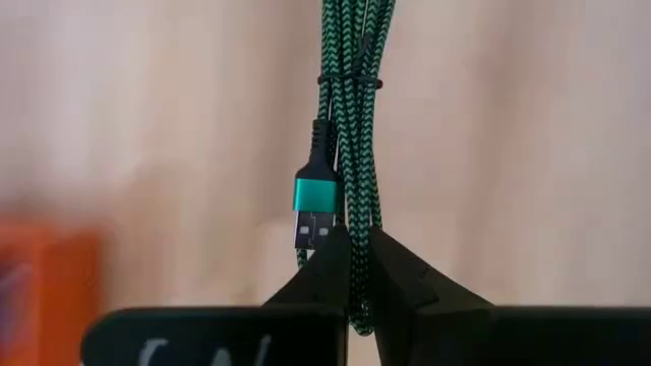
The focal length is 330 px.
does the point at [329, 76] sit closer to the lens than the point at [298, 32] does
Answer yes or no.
yes

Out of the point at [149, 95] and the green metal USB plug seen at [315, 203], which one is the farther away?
The point at [149, 95], by depth.

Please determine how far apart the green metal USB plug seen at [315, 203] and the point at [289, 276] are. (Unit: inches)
Close to 5.2 inches.

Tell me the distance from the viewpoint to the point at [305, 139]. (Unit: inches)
About 8.3 inches.

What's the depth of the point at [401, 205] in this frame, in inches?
Close to 8.2 inches.

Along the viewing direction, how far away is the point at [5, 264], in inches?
That's 7.6 inches.

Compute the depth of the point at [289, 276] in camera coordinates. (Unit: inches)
The camera is 8.7 inches from the point at [289, 276].

